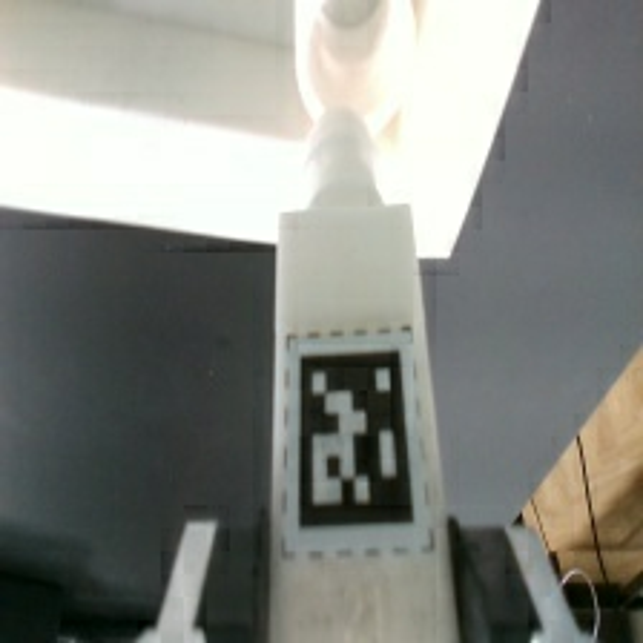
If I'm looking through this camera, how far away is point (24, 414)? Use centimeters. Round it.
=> 26
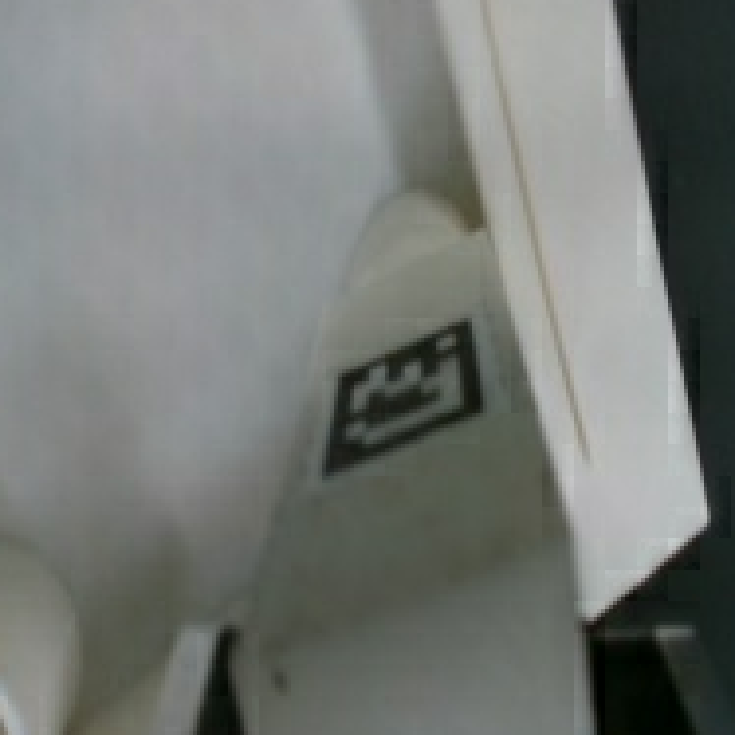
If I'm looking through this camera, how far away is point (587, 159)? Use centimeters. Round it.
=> 12
